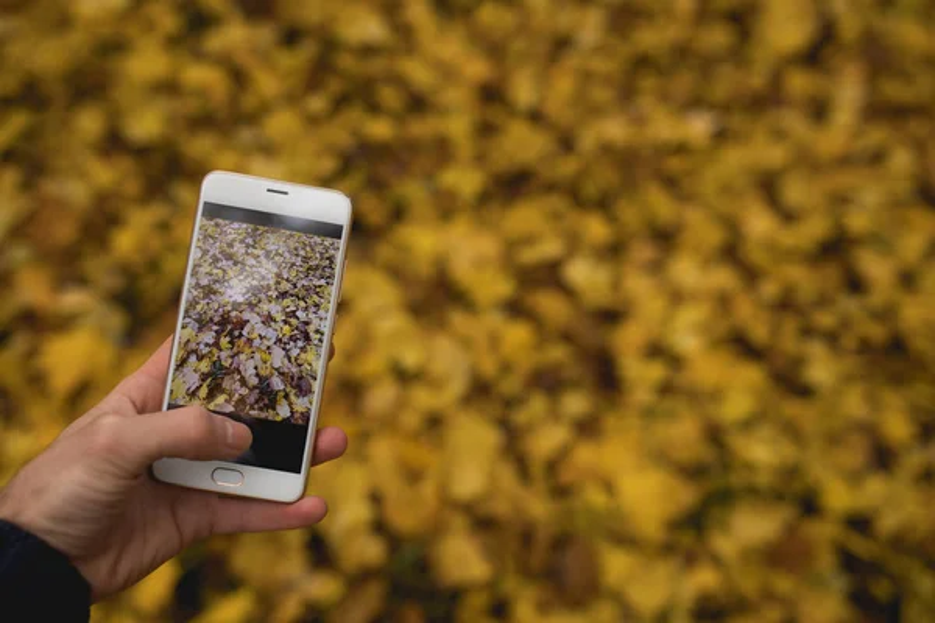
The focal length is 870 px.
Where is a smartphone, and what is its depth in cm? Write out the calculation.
Position in the image: (259, 327)
Edges: (240, 492), (275, 181)
Apparent span = √((275 − 240)² + (492 − 181)²) = 313 px
Real span ≈ 14.6 cm
Distance from the camera = focal length × real span / apparent span = 870 × 14.6 / 313 = 40.6 cm
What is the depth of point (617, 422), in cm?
55.6
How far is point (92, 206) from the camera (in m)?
0.548
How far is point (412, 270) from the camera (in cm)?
58.4
